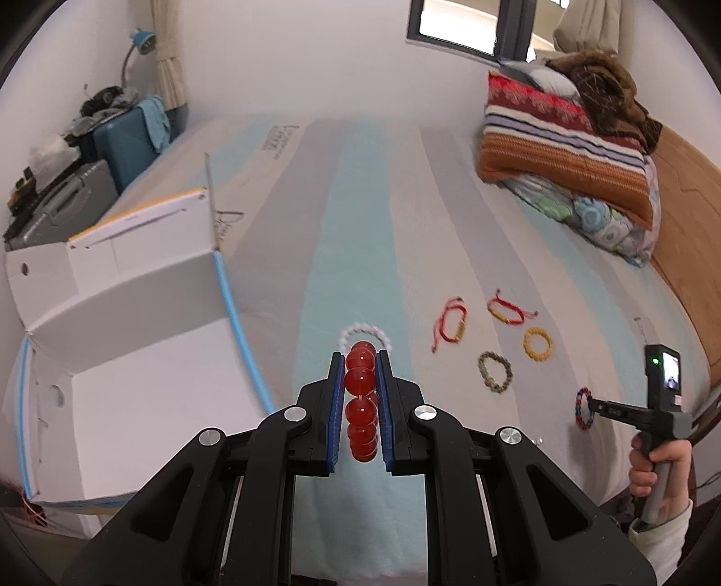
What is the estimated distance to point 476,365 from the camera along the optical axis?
0.353 metres

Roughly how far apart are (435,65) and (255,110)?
78.6 cm

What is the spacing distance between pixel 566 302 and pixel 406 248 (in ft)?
1.198

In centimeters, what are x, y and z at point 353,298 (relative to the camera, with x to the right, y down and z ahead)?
(-0.6, 0.2, 41.5)

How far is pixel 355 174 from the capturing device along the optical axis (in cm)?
71.6

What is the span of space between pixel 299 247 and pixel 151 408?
36.2cm

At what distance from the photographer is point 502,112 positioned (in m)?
0.674

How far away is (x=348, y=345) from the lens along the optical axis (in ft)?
1.169

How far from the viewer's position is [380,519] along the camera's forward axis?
0.222 metres

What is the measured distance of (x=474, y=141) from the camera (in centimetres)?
99.2

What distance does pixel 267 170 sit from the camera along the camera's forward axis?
705 millimetres

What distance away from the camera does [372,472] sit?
258mm

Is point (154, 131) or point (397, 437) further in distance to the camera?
point (154, 131)

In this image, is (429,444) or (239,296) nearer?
(429,444)

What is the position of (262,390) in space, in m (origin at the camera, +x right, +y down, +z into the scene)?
(-0.073, 0.072, 0.196)

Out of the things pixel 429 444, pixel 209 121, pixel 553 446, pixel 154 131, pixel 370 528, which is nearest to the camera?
pixel 429 444

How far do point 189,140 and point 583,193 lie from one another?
4.611 ft
